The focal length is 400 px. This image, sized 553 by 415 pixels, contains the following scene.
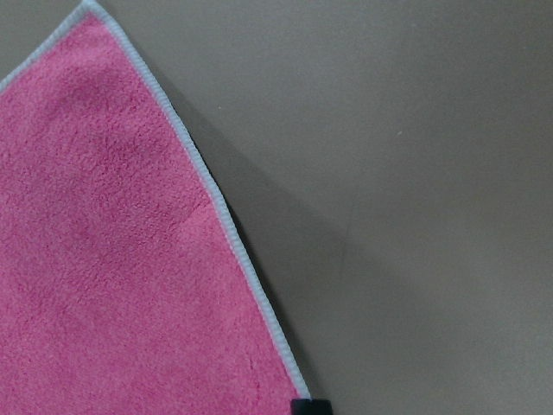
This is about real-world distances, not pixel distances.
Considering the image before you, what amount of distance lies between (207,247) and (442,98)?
13.7 cm

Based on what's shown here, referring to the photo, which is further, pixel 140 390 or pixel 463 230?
pixel 140 390

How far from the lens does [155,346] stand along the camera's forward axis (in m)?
0.214

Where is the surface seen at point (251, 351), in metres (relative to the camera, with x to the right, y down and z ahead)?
(-0.013, 0.073, 0.201)

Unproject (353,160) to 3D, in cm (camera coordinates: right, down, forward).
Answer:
(3.8, -2.3, 19.8)

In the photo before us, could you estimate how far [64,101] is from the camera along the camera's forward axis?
0.713 feet

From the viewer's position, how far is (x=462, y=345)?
19.7 cm

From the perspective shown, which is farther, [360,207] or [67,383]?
[67,383]

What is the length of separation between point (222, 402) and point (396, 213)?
5.16 inches

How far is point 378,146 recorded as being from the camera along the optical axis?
0.642ft

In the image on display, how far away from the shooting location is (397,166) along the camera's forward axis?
7.68 inches

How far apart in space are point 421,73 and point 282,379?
0.531ft

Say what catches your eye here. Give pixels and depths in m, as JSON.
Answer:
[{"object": "hem", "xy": [219, 207], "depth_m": 0.208}]

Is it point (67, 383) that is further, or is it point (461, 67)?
point (67, 383)

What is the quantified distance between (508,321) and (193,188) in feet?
0.556

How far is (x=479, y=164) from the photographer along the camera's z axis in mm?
188

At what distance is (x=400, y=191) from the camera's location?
19.6cm

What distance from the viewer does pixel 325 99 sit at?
19.8cm
